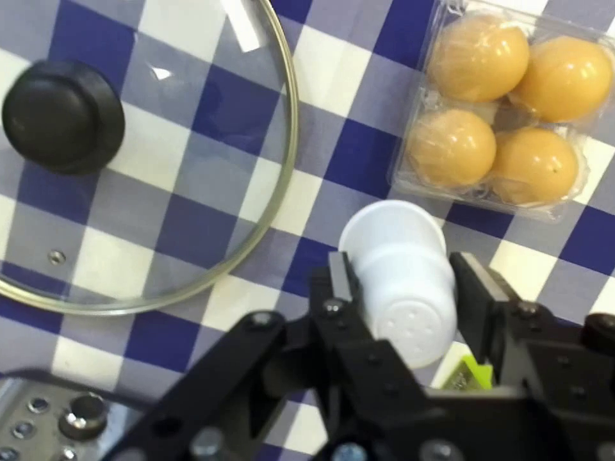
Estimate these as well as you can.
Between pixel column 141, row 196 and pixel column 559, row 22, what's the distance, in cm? approximately 27.2 cm
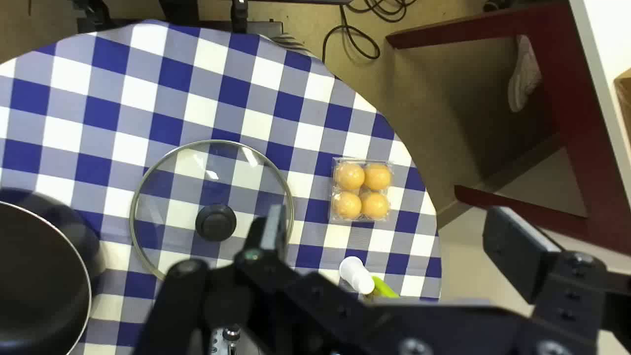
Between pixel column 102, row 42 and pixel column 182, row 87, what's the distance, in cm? approximately 11.8 cm
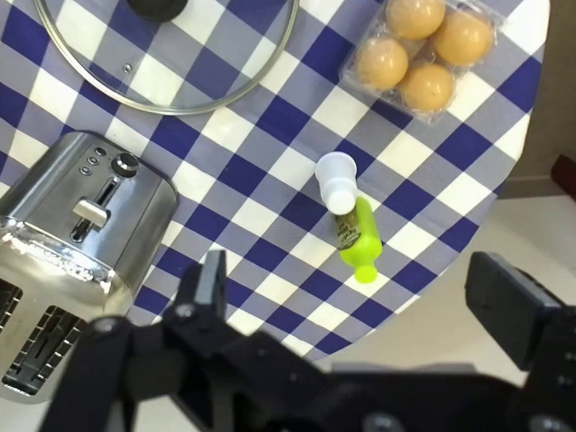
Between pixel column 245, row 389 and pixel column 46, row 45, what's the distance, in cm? approximately 45.9 cm
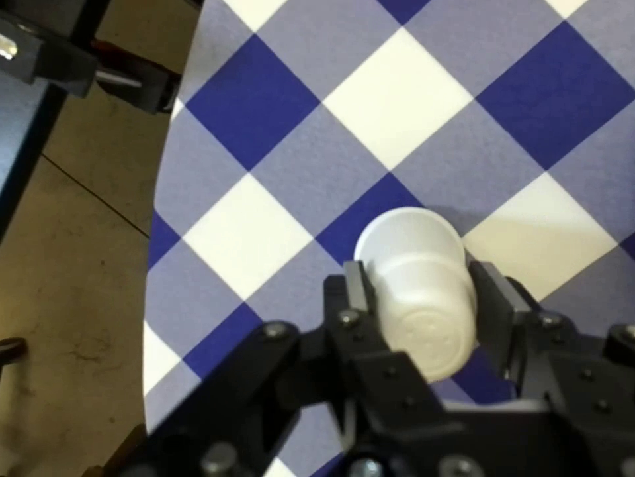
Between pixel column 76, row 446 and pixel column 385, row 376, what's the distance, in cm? approximately 162.5 cm
